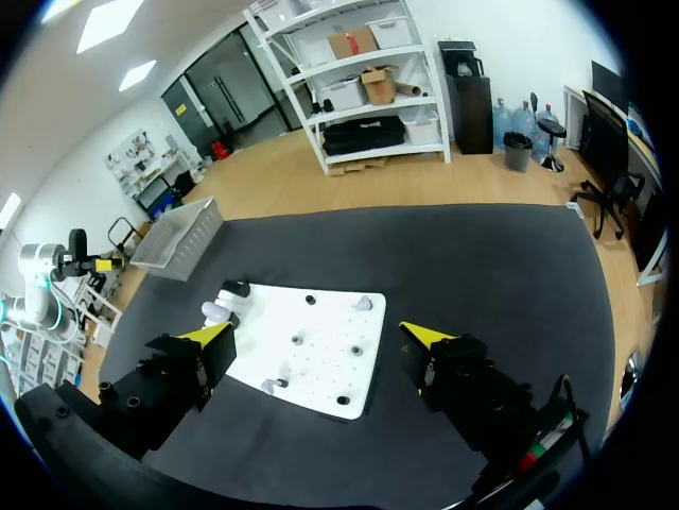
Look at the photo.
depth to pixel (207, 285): 44 centimeters.
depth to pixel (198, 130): 367 centimeters.
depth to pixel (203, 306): 31 centimeters.
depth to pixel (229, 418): 23 centimeters.
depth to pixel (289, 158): 270 centimeters.
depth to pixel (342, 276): 33 centimeters.
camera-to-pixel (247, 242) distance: 48 centimeters.
